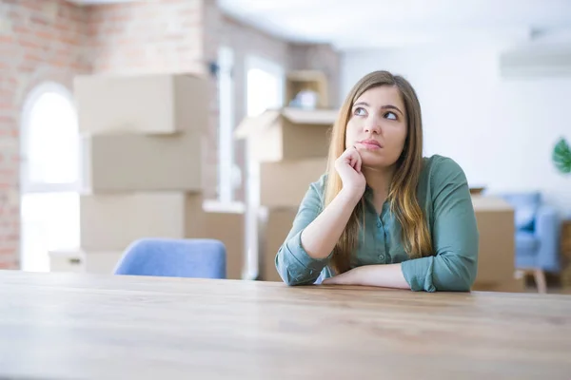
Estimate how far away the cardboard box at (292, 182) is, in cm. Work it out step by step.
Edge pixels: (260, 169), (325, 169)
Actual size: about 29.9 cm
Apparent size = 325 - 260 = 65 px
Focal length: about 650 px
Distance = focal length * actual size / apparent size = 650 * 29.9 / 65 = 299.0 cm
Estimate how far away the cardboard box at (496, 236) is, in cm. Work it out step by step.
Edge pixels: (492, 196), (494, 287)
Actual size: about 35.0 cm
Apparent size = sqrt((494 - 492)^2 + (287 - 196)^2) = 91 px
Distance = focal length * actual size / apparent size = 650 * 35.0 / 91 = 250.0 cm
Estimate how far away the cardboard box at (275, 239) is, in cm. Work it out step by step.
Edge pixels: (284, 206), (266, 281)
Actual size: about 35.9 cm
Apparent size = sqrt((284 - 266)^2 + (281 - 206)^2) = 77 px
Distance = focal length * actual size / apparent size = 650 * 35.9 / 77 = 303.1 cm
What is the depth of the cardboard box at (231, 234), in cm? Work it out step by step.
Edge pixels: (229, 201), (227, 278)
Actual size: about 39.0 cm
Apparent size = sqrt((229 - 227)^2 + (278 - 201)^2) = 77 px
Distance = focal length * actual size / apparent size = 650 * 39.0 / 77 = 329.2 cm
